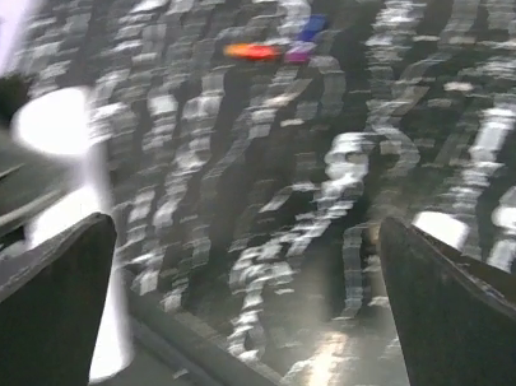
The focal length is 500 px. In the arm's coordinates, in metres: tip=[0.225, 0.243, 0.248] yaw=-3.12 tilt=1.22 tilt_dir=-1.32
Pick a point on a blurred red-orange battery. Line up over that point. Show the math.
Blurred red-orange battery: at (250, 51)
Where the gripper would land: (430, 276)
Gap right in the image ≈ -0.136 m
Gap up in the image ≈ 0.210 m
Image right, in the arm's axes = (cos(yaw), sin(yaw)) = (cos(-3.12), sin(-3.12)) = (-1.000, -0.022)
Image up, in the arm's axes = (-sin(yaw), cos(yaw)) = (0.022, -1.000)
Move = gap right × image right + gap up × image up = -0.136 × (-1.000, -0.022) + 0.210 × (0.022, -1.000) = (0.141, -0.207) m
New position = tip + move = (0.225, 0.243) + (0.141, -0.207) = (0.366, 0.036) m
Length of the move = √(0.141² + (-0.207)²) = 0.250 m
Already lined up (within 0.02 m)? 0.250 ≥ 0.02, so no
